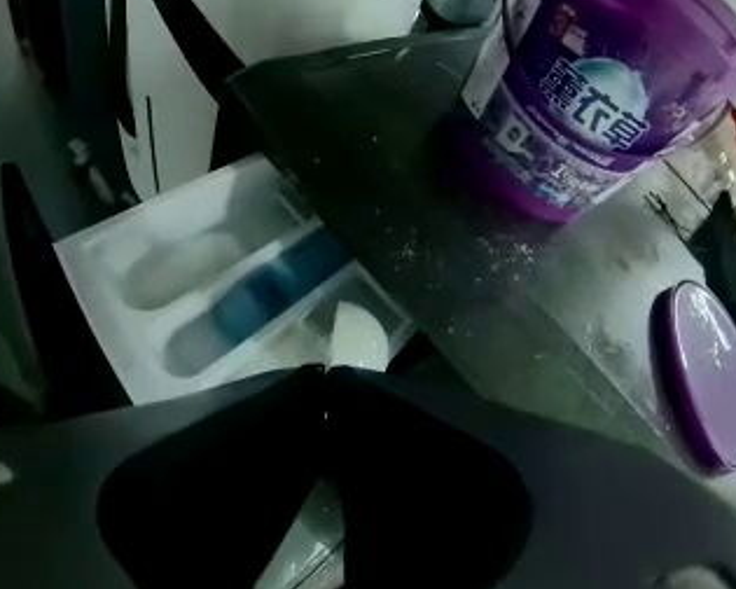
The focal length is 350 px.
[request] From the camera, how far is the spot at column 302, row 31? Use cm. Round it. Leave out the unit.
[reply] 36
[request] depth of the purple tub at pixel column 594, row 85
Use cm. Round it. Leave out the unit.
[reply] 14
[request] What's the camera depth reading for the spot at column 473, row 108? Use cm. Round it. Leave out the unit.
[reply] 21
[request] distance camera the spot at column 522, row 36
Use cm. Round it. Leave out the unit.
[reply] 15
